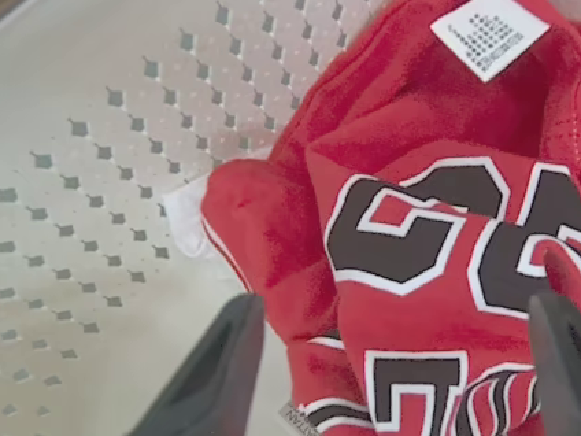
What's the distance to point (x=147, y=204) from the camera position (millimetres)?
Estimated at 230 millimetres.
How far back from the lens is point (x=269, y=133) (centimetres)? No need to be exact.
Point (x=269, y=133) sits about 25 centimetres away.
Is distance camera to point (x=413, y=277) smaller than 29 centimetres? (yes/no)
Yes.
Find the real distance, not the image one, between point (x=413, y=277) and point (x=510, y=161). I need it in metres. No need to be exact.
~0.06 metres
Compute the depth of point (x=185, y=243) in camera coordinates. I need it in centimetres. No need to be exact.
About 25 centimetres from the camera.
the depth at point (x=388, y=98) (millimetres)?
Its depth is about 234 millimetres.
